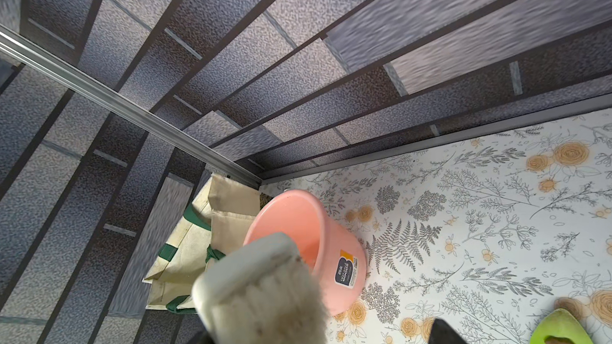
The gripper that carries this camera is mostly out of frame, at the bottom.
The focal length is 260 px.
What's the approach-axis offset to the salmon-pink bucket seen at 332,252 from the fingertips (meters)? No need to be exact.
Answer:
0.27
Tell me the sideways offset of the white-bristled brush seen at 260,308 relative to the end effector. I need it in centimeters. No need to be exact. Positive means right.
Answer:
-2
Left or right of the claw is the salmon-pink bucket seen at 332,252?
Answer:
right
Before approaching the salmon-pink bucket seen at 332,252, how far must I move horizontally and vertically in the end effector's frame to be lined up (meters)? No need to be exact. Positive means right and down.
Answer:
[0.01, 0.19]
